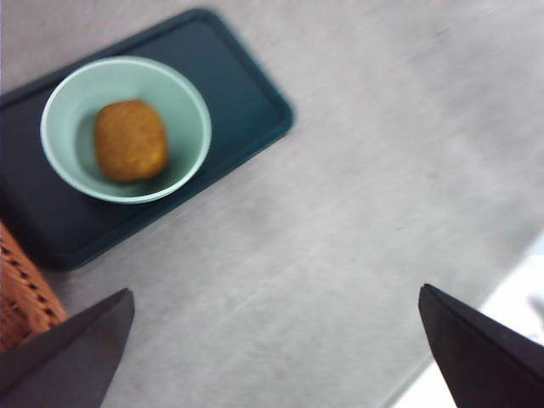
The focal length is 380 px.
1. How far from the camera would you say the surface at <164, 46> is? No need to be exact. Write numbers in words.
Thirty-nine centimetres.
2. How far into the scene is the surface at <442, 325>, counting from the camera? No need to be exact. Write numbers in words.
Eleven centimetres.
3. Give the depth of the surface at <467, 323> relative to the camera. No need to be exact. Write numbers in words.
Nine centimetres.
4. Could you check which is nearer to the camera, the surface at <30, 178> or the surface at <491, 246>?
The surface at <30, 178>.
5. Given 20 centimetres, is the surface at <202, 227> nearer the camera than that?
No.
6. What's the camera depth reading for the surface at <163, 230>? No need to be exact. Write numbers in words.
Thirty-four centimetres.
7. Roughly how far is the surface at <442, 325> from the surface at <30, 178> in the actual scene? No need to be exact. Write numbers in words.
Thirty-four centimetres.
8. Length of the straight line joining the surface at <202, 227> and the surface at <163, 230>? No need to be exact. Write numbers in words.
Three centimetres.
